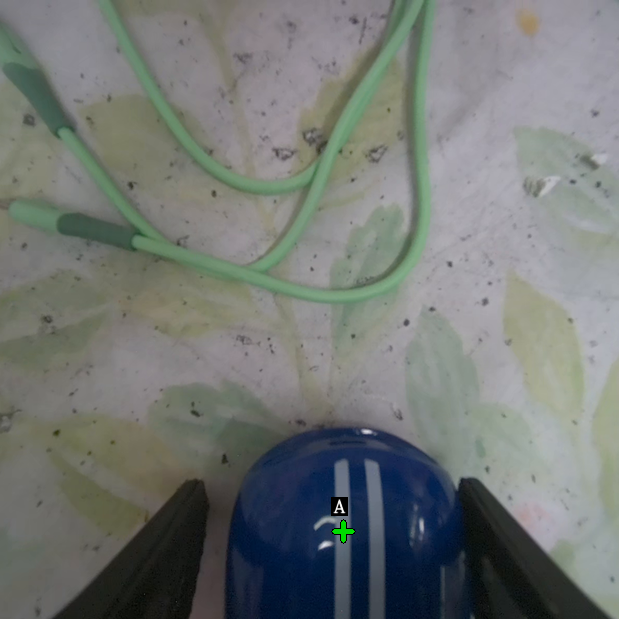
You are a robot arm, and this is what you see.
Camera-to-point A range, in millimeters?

Roughly 74 mm.

